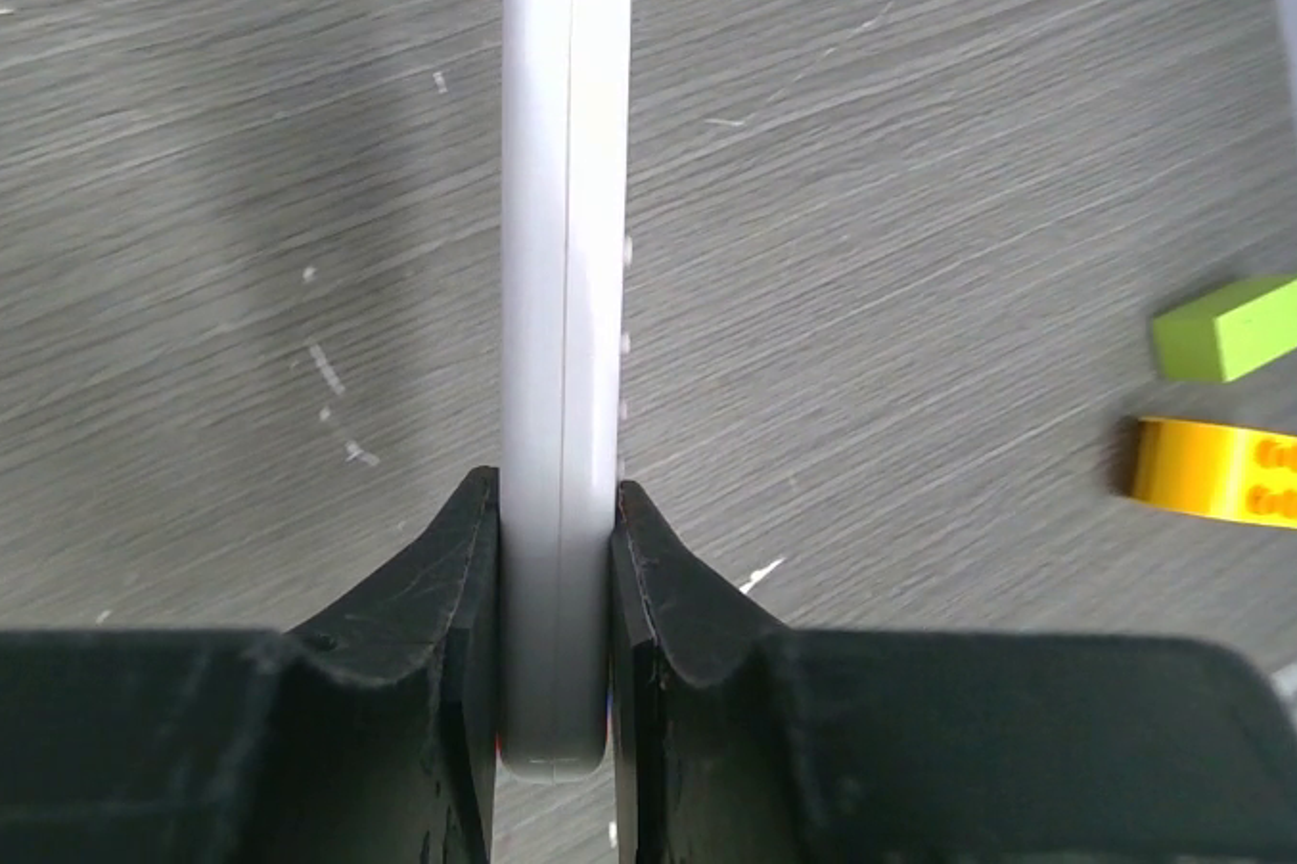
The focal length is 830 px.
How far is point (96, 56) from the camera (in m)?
0.201
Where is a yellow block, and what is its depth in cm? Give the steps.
Position in the image: (1223, 472)
Edges: (1222, 518), (1234, 428)
Apparent size = √((1234 − 1222)² + (518 − 428)²) = 91 px
True size ≈ 3.1 cm
Depth = focal length × true size ÷ apparent size = 830 × 3.1 ÷ 91 = 28.3 cm
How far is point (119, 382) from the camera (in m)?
0.209
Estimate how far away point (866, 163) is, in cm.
26.8
